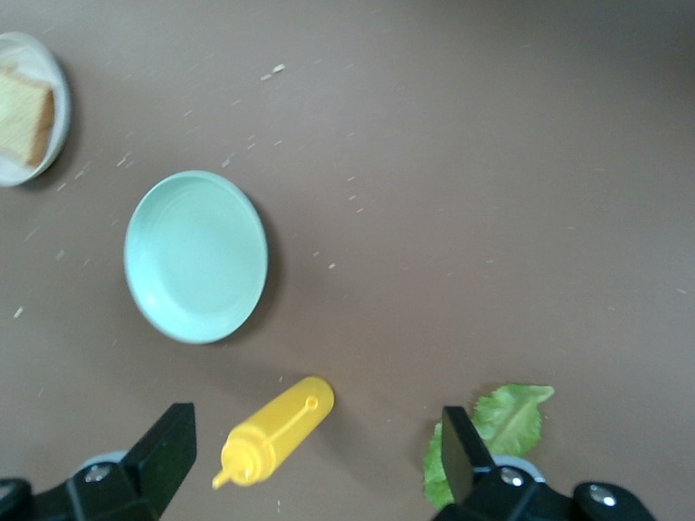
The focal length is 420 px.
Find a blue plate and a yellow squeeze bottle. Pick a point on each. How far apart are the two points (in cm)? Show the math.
Blue plate: pixel (197, 246), depth ≈ 50.6 cm
Yellow squeeze bottle: pixel (262, 442), depth ≈ 33.9 cm
Gap across the image ≈ 20.0 cm
Depth gap = 50.6 − 33.9 = 16.7 cm
Straight-line distance = √(gap across the image² + depth gap²) = √(20.0² + 16.7²) = 26.1 cm
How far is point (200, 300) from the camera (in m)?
0.511
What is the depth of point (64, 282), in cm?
59.1
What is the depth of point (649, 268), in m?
0.365
